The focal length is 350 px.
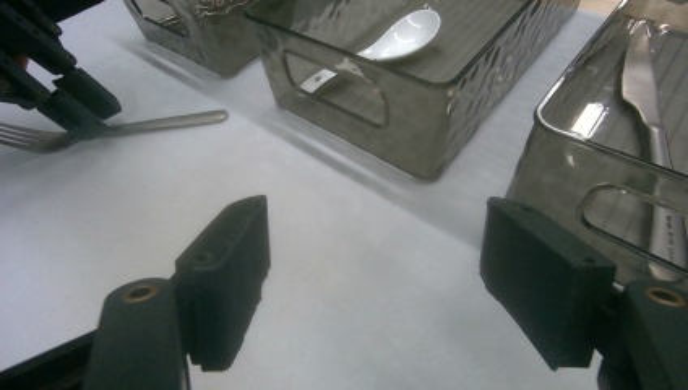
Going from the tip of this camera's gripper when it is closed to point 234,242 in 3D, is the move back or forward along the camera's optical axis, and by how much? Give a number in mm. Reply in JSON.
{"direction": "back", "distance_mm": 38}

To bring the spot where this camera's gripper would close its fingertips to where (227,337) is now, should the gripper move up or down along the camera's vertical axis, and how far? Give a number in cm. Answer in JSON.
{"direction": "down", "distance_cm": 2.2}

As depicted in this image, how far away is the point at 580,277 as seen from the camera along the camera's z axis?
0.216 feet

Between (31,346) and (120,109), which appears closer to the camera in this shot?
(31,346)

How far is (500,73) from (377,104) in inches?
3.51

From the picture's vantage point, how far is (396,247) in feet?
0.666

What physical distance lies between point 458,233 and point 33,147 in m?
0.340

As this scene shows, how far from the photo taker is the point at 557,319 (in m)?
0.071

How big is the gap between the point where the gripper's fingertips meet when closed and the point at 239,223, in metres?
0.044

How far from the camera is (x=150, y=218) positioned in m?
0.235

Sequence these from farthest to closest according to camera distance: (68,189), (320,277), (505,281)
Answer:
1. (68,189)
2. (320,277)
3. (505,281)

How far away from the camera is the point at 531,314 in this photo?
0.079 meters

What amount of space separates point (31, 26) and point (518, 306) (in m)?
0.331

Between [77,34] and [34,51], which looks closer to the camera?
[34,51]

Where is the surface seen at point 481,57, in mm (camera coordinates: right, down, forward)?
(70, -69, 178)

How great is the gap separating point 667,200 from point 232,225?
6.01 inches

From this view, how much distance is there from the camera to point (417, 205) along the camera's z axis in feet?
0.716

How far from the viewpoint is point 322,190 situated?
0.765 ft

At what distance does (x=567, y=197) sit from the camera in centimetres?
16.0

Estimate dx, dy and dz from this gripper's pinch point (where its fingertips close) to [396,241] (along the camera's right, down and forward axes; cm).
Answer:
(2.2, 2.0, 9.3)

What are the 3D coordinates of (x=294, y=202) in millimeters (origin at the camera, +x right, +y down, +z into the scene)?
(-32, 5, 230)

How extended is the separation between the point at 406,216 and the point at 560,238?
0.139 m

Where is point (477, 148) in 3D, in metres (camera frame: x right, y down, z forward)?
(0.091, -0.031, 0.239)

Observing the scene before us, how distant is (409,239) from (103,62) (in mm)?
360

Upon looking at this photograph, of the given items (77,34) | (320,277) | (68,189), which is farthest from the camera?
(77,34)

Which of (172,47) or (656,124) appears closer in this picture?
(656,124)

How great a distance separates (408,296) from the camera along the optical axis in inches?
7.31
